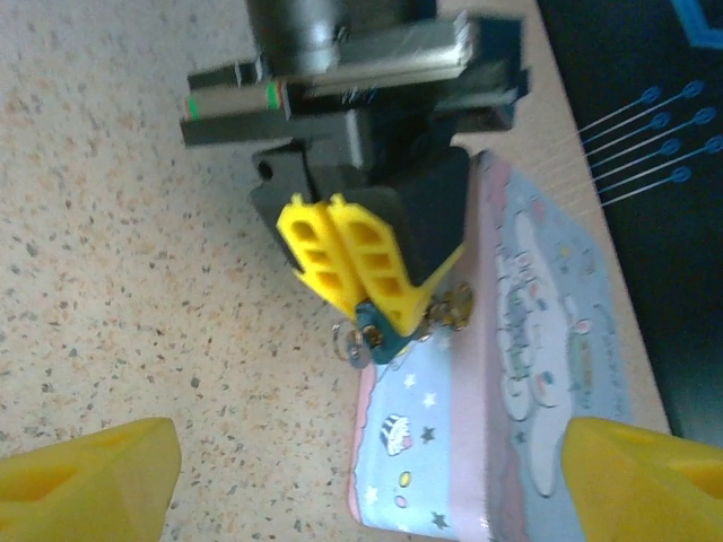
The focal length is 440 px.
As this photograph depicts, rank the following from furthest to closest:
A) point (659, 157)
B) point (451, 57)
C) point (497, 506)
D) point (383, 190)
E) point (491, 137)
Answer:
point (659, 157)
point (491, 137)
point (497, 506)
point (383, 190)
point (451, 57)

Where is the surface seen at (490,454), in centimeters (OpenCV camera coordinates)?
(4.4, 6.1, 15.1)

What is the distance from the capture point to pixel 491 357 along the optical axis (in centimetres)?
16.7

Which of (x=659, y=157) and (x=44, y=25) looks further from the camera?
(x=659, y=157)

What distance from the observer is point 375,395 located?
20.5 cm

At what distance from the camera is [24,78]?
6.25 inches

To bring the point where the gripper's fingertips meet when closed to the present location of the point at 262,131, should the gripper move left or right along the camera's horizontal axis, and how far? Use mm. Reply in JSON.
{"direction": "left", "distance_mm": 30}

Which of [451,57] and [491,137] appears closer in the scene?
[451,57]

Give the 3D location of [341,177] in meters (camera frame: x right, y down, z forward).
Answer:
(-0.006, -0.027, 0.120)

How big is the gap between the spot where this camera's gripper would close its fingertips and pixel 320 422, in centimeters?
11.0

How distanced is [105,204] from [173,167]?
0.03 metres

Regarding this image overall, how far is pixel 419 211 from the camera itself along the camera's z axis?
12.8 centimetres

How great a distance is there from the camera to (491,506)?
14.5 cm

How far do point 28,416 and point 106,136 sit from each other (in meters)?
0.10

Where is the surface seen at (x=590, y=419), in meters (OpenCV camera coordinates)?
(0.045, 0.028, 0.086)

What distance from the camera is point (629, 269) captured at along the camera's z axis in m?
0.54

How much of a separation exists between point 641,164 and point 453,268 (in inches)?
19.03

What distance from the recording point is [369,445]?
0.20m

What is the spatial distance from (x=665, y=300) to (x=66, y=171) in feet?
1.91

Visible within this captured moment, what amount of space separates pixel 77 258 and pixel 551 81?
23.69 inches

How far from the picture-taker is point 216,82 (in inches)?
5.15

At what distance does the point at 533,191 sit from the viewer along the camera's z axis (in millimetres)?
237

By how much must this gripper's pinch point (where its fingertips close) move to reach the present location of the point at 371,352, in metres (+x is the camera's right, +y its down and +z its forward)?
(0.002, -0.006, 0.073)

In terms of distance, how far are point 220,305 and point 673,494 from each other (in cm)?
16.0

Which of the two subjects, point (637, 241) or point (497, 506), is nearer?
point (497, 506)

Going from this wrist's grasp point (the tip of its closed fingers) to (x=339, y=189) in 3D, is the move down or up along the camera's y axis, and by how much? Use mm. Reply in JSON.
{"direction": "up", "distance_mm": 59}

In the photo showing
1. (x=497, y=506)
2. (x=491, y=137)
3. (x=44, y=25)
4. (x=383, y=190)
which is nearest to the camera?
(x=383, y=190)
